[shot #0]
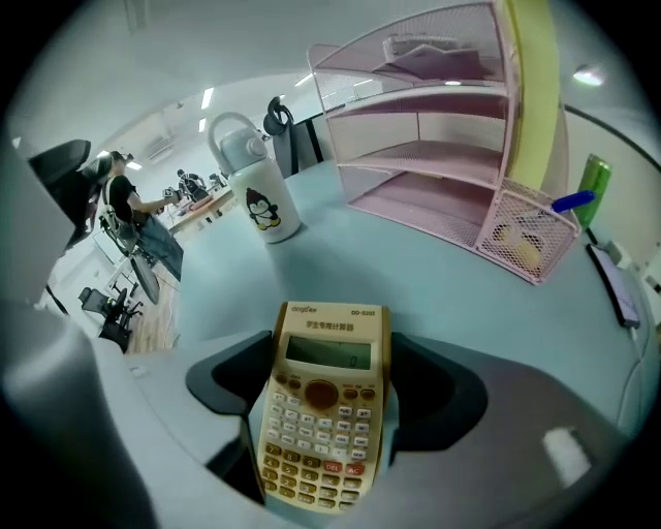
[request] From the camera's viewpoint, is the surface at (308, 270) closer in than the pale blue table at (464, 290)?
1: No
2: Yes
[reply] 1: No
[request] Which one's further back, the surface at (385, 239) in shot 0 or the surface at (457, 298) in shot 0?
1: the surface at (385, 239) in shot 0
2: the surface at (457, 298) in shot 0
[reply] 1: the surface at (385, 239) in shot 0
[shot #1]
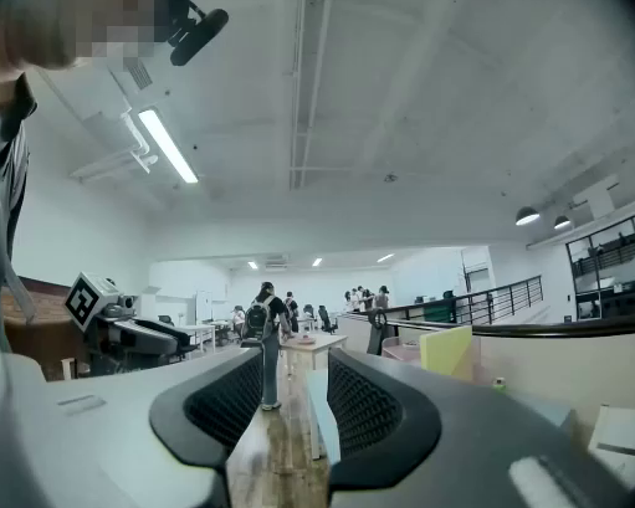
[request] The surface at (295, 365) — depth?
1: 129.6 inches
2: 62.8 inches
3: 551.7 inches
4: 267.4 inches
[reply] 1: 129.6 inches
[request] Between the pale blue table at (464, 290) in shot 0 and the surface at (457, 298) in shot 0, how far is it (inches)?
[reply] 0.5 inches.
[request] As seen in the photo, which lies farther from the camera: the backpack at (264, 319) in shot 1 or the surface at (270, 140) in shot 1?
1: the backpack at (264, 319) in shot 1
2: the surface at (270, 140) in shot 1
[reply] 2: the surface at (270, 140) in shot 1
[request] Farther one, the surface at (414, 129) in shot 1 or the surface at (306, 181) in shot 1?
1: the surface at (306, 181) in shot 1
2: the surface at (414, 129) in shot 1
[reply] 1: the surface at (306, 181) in shot 1
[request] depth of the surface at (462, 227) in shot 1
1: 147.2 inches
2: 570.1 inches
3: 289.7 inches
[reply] 1: 147.2 inches
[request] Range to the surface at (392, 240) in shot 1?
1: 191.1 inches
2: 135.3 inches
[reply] 2: 135.3 inches
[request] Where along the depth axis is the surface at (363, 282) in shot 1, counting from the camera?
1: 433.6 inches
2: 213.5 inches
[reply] 2: 213.5 inches
